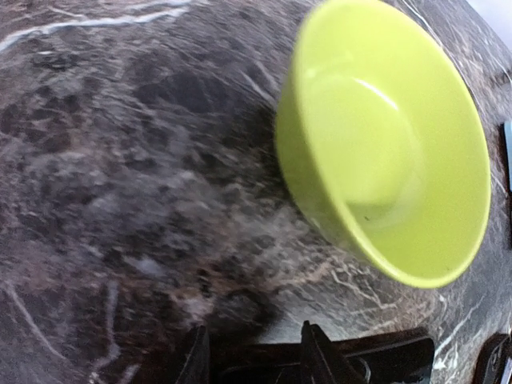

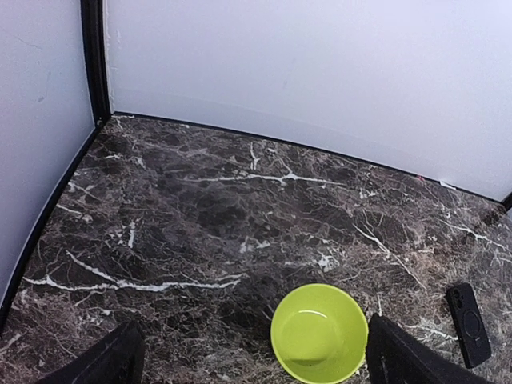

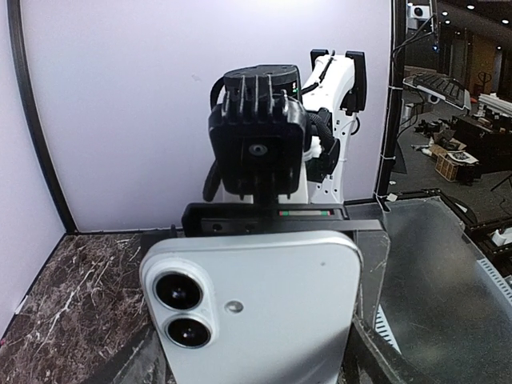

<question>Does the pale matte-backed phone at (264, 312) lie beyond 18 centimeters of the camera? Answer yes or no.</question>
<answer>No.</answer>
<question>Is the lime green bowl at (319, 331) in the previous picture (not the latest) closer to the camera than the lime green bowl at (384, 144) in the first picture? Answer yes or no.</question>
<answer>No.</answer>
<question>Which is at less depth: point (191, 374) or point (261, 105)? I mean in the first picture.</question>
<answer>Point (191, 374).</answer>
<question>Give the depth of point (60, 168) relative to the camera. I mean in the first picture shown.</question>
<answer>Around 8.7 centimeters.</answer>
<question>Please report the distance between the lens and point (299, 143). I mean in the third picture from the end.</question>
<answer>Around 6.7 centimeters.</answer>
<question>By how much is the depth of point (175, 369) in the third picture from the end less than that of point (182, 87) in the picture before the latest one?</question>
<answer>40.7 centimeters.</answer>
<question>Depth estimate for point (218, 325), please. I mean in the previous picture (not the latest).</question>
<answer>Around 28.5 centimeters.</answer>
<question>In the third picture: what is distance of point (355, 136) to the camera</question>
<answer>Around 71.2 centimeters.</answer>
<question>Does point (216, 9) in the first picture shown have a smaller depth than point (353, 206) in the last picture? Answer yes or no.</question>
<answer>Yes.</answer>
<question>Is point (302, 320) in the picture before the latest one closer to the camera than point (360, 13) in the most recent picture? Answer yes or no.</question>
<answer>Yes.</answer>
